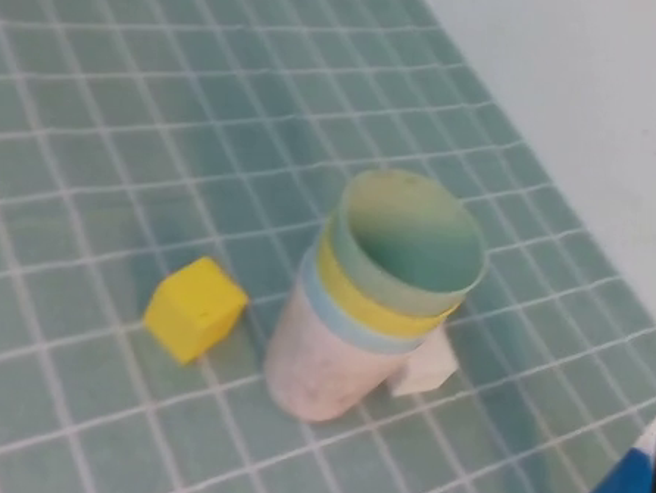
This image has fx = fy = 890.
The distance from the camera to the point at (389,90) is 70.2 centimetres.
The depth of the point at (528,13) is 70.1 centimetres.
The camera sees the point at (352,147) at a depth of 63.9 centimetres.
